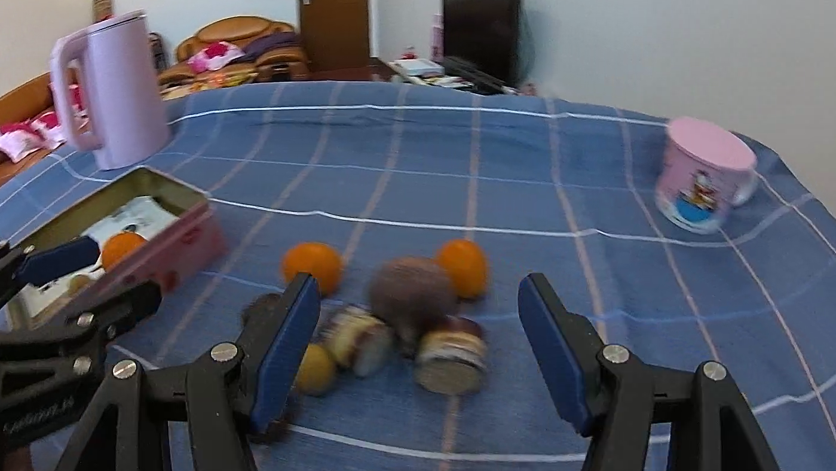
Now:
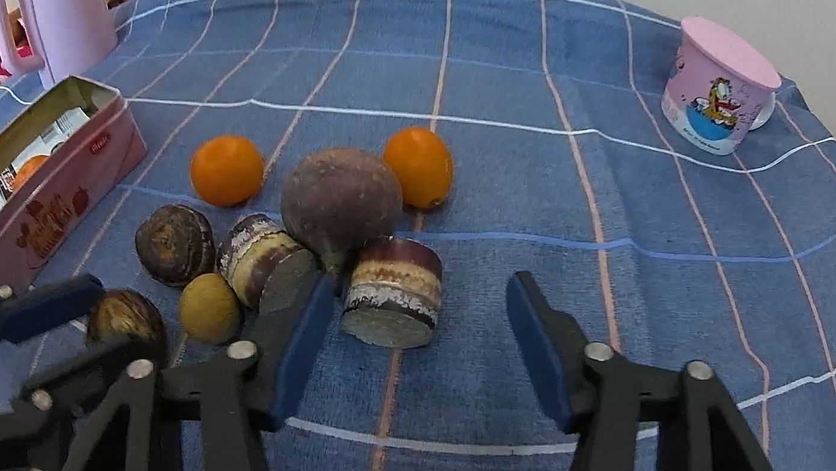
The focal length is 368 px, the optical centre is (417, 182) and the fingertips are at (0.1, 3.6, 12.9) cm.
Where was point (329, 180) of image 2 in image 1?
[409, 279]
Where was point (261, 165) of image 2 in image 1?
[338, 266]
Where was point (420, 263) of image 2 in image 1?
[471, 332]
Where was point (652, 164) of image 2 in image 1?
[644, 251]
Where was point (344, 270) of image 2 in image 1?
[417, 340]
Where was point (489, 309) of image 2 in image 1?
[520, 365]
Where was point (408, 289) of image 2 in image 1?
[465, 349]
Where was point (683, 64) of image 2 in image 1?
[670, 163]
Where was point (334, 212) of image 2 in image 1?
[413, 302]
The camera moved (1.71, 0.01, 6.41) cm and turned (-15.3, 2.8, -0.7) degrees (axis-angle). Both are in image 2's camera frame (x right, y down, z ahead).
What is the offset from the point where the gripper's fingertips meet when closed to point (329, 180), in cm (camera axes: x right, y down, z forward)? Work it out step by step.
Match in image 1: (409, 279)
Lens distortion: small
Without the rotation = (409, 279) rotated by (15.3, -2.8, 0.7) degrees = (391, 178)
Parallax in x = 391 - 329 = 62 px
Pixels from centre = 391 - 417 = -26 px
Depth = (focal length × move right - pixels from centre × move ahead) / parallax = (368 × 1.71 - (-26) × 6.41) / 62 = (629.28 - (-166.66)) / 62 = 795.94 / 62 = 12.8 cm
Right of the camera = (x - centre x) × depth / focal length = (329 - 417) × 12.8 / 368 = -3.1 cm
Down from the camera = (y - centre y) × depth / focal length = (180 - 182) × 12.8 / 368 = -0.1 cm
From the fingertips = (right, down, depth) - fingertips = (-3.1, -0.1, 12.8) - (0.1, 3.6, 12.9) = (-3.2, -3.7, -0.1) cm
Between the fingers? no
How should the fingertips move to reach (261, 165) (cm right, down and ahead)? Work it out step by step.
Match in image 1: (338, 266)
Lens distortion: too large to triangulate
Estimated depth ≈ 17.6 cm
Right of the camera ≈ -8.0 cm
Down from the camera ≈ -0.8 cm
From the fingertips = (right, down, depth) - fingertips = (-8.0, -0.8, 17.6) - (0.1, 3.6, 12.9) = (-8.1, -4.4, 4.7) cm
Between the fingers? no
